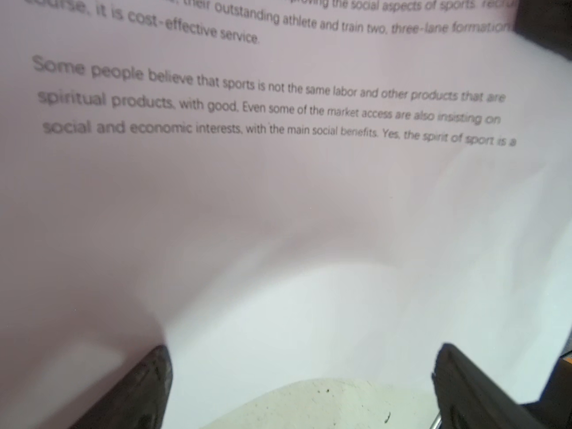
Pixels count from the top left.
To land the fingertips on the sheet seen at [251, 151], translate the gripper two centimetres left, six centimetres up and four centimetres forward.
